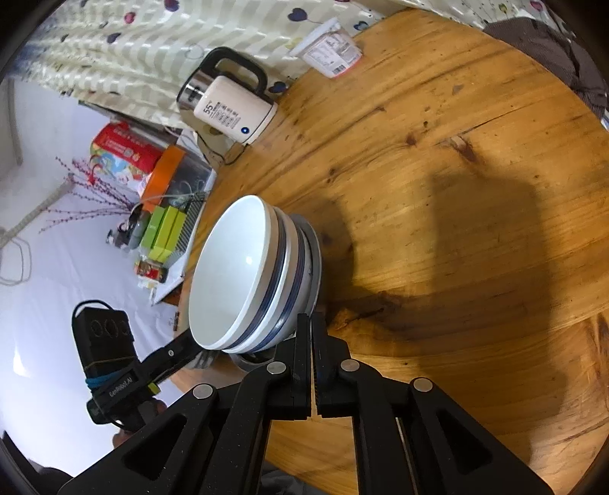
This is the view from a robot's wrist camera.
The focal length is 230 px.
measured depth of pixel (484, 317) ... 9 cm
depth of pixel (443, 381) ... 9 cm
pixel (158, 303) / pixel (132, 411) distance ... 122 cm
depth at pixel (365, 99) ... 23 cm
estimated depth of pixel (132, 411) ... 14 cm
viewer distance to pixel (158, 303) ... 115 cm
